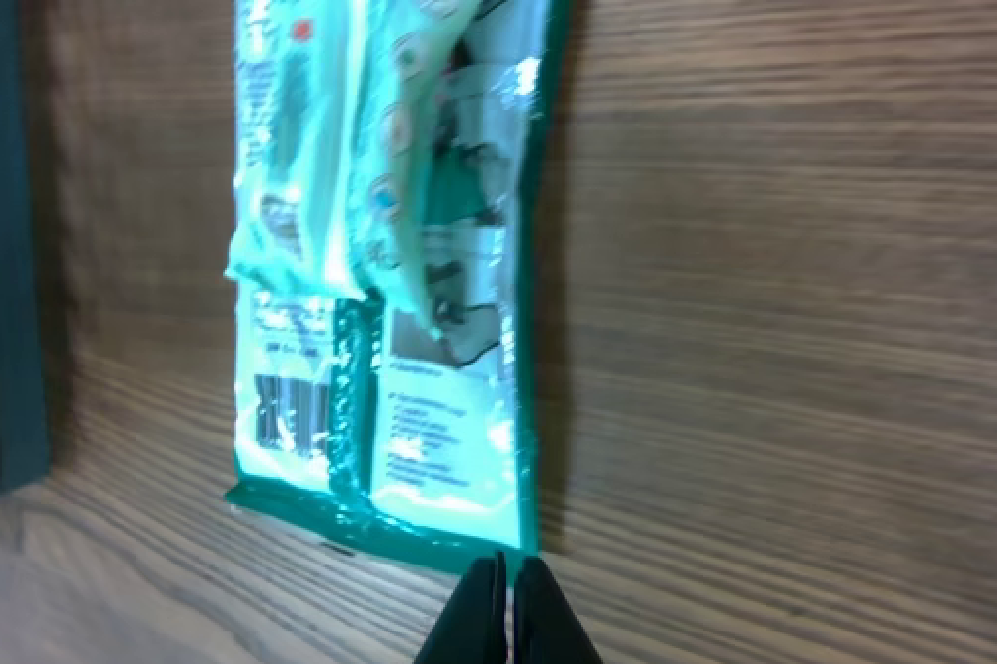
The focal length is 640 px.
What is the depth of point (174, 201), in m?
0.29
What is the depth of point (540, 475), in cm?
22.1
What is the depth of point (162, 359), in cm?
30.8
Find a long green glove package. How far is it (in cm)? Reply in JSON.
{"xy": [398, 87], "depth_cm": 17.0}
